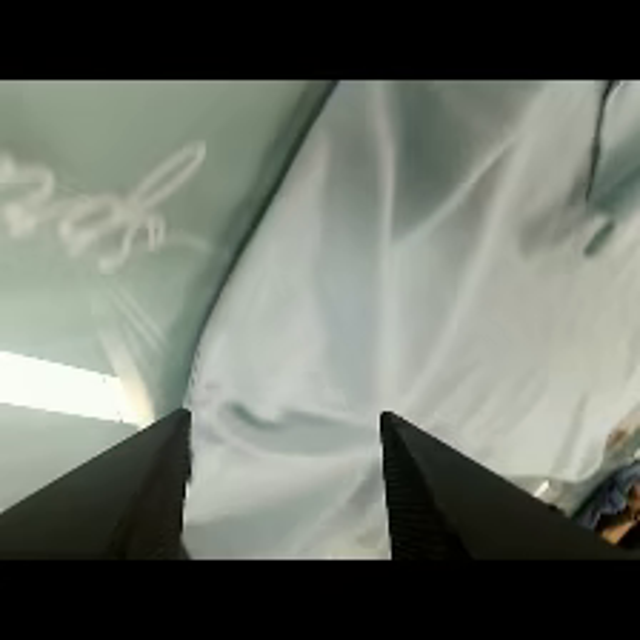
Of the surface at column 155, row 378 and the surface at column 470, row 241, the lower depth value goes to the surface at column 155, row 378.
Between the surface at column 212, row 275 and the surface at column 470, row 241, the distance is six inches.
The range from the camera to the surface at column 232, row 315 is ten inches.
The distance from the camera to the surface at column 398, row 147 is ten inches.
